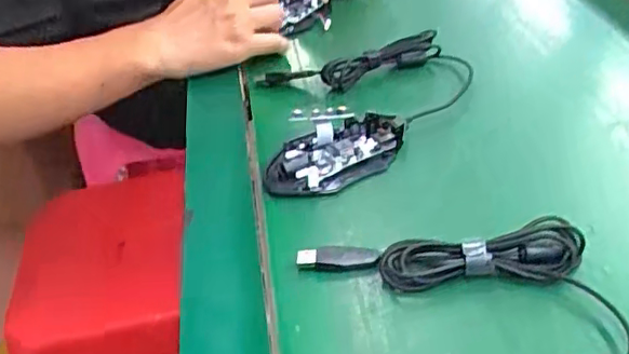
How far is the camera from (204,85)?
2.018 feet

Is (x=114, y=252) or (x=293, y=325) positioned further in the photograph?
(x=114, y=252)

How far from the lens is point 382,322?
0.379 meters

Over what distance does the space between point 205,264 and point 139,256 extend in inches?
25.69

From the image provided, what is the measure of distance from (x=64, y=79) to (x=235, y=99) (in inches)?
7.18

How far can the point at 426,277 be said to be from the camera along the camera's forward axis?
0.391 meters

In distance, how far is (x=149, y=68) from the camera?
58.9cm

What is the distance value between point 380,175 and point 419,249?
0.337 feet

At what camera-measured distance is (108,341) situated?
767 mm

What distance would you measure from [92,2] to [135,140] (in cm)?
26.7

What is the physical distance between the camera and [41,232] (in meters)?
1.036

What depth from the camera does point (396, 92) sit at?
57.7 centimetres

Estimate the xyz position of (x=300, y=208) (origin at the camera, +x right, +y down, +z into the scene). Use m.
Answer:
(-0.010, 0.024, 0.473)

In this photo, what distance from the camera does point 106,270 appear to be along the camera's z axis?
3.431 feet

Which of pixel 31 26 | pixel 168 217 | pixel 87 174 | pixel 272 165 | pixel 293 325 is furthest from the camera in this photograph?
pixel 87 174

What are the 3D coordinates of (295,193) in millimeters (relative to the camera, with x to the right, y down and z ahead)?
(-14, 12, 473)

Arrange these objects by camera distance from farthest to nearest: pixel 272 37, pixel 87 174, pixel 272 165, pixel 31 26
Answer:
pixel 87 174 > pixel 31 26 > pixel 272 37 > pixel 272 165

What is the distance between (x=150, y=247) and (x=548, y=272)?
755mm

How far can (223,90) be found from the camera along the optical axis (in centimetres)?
59.2

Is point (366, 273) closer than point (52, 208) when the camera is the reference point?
Yes

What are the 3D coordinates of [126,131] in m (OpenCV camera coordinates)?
(-0.332, -0.081, 1.124)

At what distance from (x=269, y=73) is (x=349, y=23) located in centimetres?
16.5

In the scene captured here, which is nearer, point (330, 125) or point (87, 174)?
point (330, 125)
